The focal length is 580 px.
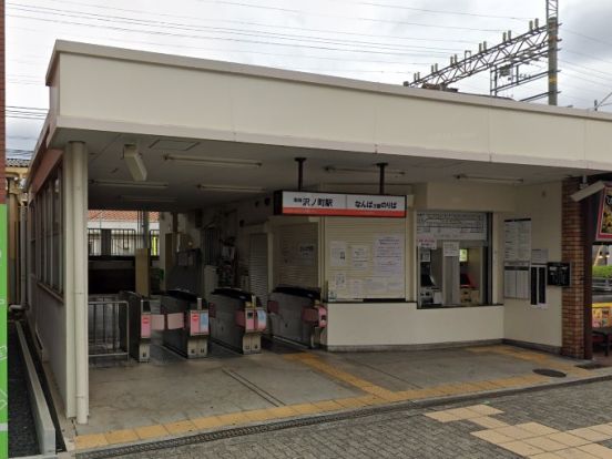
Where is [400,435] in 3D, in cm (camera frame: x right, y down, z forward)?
(94, 204, 573)

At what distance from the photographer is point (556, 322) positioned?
958cm

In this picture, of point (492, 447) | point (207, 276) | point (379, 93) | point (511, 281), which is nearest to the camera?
point (492, 447)

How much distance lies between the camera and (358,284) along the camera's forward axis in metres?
9.86

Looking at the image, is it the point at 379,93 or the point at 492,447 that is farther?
the point at 379,93

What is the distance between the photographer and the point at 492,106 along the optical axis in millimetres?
7431

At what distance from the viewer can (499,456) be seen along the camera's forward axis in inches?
204

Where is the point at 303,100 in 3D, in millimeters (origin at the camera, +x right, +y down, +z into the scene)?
(-31, -1411, 6297)

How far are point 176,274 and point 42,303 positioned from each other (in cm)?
849

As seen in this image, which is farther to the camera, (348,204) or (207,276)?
(207,276)

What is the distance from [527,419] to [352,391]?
204cm

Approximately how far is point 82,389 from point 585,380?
6.52 metres

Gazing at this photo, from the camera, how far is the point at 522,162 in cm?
759

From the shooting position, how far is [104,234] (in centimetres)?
2142

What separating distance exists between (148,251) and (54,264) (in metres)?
11.1

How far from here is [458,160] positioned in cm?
723

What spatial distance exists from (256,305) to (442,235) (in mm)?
3553

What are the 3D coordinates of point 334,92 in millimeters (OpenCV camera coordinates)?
(316, -1534, 6462)

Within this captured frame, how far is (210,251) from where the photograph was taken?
15.2 meters

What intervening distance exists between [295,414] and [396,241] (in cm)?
450

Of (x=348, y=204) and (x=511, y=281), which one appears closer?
(x=348, y=204)

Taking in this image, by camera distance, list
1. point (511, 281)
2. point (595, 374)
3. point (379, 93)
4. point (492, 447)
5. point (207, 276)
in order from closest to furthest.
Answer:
1. point (492, 447)
2. point (379, 93)
3. point (595, 374)
4. point (511, 281)
5. point (207, 276)

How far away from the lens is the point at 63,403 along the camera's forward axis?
653cm
